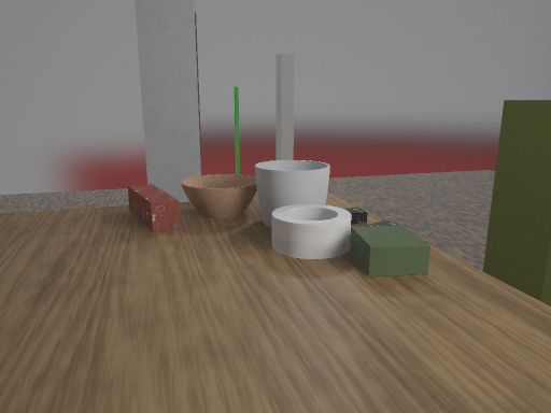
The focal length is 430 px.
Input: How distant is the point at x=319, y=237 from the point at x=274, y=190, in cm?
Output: 14.6cm
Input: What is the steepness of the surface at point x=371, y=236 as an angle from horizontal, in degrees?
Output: 0 degrees
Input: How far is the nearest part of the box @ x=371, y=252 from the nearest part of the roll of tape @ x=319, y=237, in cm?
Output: 0.5cm
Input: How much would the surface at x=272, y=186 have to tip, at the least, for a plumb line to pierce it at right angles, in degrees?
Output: 85 degrees
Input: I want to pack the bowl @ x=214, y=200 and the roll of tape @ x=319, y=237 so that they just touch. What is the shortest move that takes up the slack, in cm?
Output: 11.0cm
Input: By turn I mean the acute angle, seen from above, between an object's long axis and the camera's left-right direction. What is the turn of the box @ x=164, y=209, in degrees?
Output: 59 degrees
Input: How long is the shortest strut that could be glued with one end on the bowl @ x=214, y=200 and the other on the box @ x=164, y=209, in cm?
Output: 3.0cm
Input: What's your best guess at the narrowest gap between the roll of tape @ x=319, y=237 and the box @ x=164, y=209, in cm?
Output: 16.7cm
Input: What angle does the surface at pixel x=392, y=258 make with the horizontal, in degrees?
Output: 90 degrees
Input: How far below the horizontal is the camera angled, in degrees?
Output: 14 degrees
